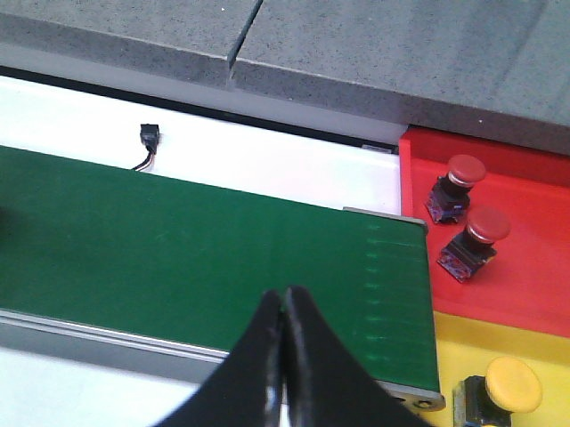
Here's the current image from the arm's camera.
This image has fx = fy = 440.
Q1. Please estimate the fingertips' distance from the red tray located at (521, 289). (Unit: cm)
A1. I estimate 40.1 centimeters.

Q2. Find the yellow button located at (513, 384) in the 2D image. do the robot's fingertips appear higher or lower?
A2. In the 2D image, the robot's fingertips appear higher than the yellow button located at (513, 384).

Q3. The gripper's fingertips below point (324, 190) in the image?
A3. Yes.

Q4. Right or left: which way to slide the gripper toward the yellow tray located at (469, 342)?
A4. Right!

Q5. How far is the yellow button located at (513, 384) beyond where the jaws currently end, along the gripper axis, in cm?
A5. Around 14.0 centimeters forward.

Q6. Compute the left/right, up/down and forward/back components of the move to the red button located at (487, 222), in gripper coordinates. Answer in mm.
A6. The fingertips will meet the red button located at (487, 222) after a gripper-frame move of 177 millimeters right, 83 millimeters down and 264 millimeters forward.

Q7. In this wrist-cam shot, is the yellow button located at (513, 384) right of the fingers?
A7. yes

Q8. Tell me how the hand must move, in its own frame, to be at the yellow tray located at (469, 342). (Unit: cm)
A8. It's 16.1 centimeters right, 18.2 centimeters down and 22.7 centimeters forward in the gripper's frame.

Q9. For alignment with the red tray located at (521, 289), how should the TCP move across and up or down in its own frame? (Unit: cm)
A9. The in-plane displacement from the gripper axis to the red tray located at (521, 289) amounts to 23.2 centimeters right and 16.3 centimeters down.

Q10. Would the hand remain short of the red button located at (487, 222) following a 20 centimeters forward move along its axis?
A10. yes

